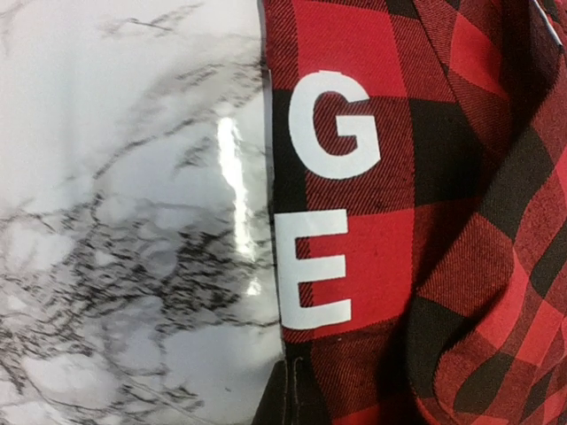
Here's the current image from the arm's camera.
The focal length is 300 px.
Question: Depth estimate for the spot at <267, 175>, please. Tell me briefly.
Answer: About 9.3 cm.

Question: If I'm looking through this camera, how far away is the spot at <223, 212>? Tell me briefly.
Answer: Approximately 9.0 cm.

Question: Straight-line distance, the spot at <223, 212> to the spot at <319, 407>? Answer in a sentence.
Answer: They're about 6.2 cm apart.

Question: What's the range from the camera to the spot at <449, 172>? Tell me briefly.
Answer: 9.8 cm or so.

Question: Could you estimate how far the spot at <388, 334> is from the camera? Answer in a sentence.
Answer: I'd say 9.5 cm.

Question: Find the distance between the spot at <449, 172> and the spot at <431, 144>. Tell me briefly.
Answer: 1.2 cm

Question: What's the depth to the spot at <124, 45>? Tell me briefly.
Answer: Approximately 7.8 cm.

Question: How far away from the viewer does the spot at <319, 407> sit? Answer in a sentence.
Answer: That's 6.4 cm.

